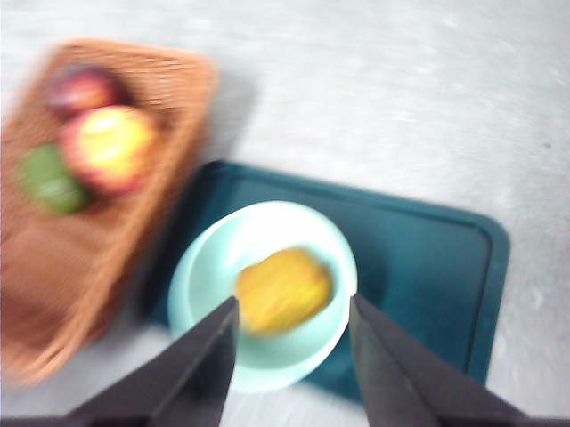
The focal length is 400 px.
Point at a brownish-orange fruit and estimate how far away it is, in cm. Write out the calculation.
Position in the image: (283, 288)
Edge pixels: (265, 259), (299, 324)
Size in pixels = √((299 − 265)² + (324 − 259)²) = 73 px
Real size ≈ 4.9 cm
Distance = focal length × real size ÷ size in pixels = 400 × 4.9 ÷ 73 = 26.8 cm
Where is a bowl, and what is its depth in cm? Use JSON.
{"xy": [263, 227], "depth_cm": 29.8}
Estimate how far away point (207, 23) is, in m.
0.455
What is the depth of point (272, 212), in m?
0.288
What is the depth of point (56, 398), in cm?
32.8
